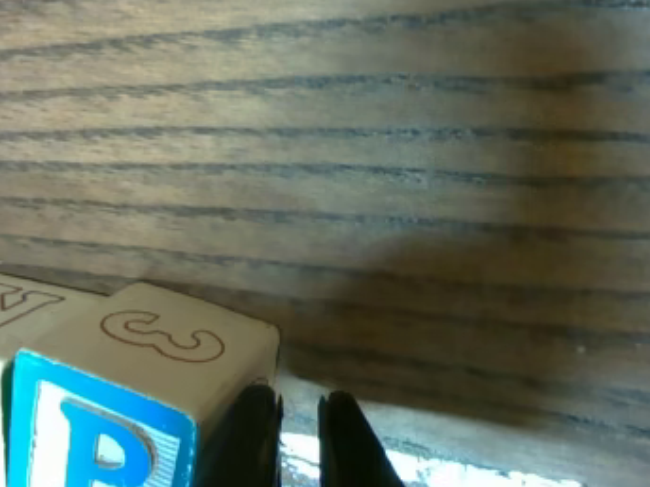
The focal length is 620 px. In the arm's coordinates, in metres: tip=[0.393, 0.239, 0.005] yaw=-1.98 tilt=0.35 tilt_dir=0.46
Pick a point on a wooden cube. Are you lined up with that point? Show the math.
Wooden cube: at (133, 376)
Where the gripper would land: (337, 386)
Offset right in the image ~ -0.023 m
Offset up in the image ~ 0.011 m
Image right, in the arm's axes = (cos(yaw), sin(yaw)) = (cos(-1.98), sin(-1.98)) = (-0.398, -0.917)
Image up, in the arm's axes = (-sin(yaw), cos(yaw)) = (0.917, -0.398)
Move = offset right * image right + offset up * image up = -0.023 * (-0.398, -0.917) + 0.011 * (0.917, -0.398) = (0.019, 0.017) m
Goal = tip + move = (0.393, 0.239) + (0.019, 0.017) = (0.412, 0.256) m
Distance to move = sqrt(0.019**2 + 0.017**2) = 0.025 m
Lined up (within 0.02 m)? 0.025 >= 0.02, so no
